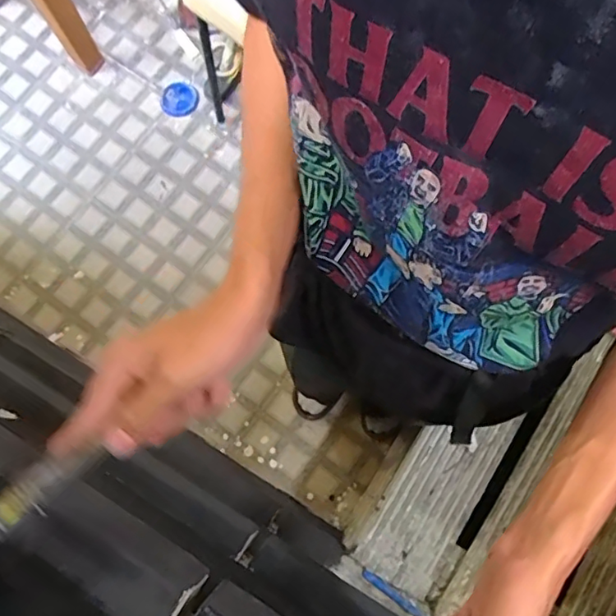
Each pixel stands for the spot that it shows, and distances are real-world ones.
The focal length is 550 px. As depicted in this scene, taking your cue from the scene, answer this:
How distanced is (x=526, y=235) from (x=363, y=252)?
5.98 inches

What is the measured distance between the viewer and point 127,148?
1.751 metres

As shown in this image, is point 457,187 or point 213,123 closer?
point 457,187

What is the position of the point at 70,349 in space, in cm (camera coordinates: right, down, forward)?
(-64.7, 11.8, 154.8)

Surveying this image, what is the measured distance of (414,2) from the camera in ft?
0.691

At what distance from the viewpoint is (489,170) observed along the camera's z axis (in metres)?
0.245

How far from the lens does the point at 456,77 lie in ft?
0.729

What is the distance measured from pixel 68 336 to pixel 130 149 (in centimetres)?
60.2

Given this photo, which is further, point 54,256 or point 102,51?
point 102,51

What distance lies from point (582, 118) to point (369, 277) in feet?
0.702

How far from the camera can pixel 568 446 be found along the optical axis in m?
0.379

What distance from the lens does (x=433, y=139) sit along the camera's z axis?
9.73 inches

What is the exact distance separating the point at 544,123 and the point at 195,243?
4.843ft

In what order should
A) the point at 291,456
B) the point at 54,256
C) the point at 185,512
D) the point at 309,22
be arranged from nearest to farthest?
the point at 309,22, the point at 185,512, the point at 291,456, the point at 54,256

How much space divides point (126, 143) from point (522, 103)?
1.717 m

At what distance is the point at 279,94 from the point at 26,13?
1.951 metres

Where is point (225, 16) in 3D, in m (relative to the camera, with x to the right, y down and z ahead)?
(-0.191, -0.686, 1.381)

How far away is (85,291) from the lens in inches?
62.85

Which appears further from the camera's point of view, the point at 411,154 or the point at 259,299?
the point at 259,299

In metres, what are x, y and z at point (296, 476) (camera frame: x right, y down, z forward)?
(-0.029, 0.438, 1.402)

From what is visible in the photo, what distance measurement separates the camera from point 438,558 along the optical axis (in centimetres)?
85.5

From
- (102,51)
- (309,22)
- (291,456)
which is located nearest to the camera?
(309,22)

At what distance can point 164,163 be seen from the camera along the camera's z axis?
5.678 ft
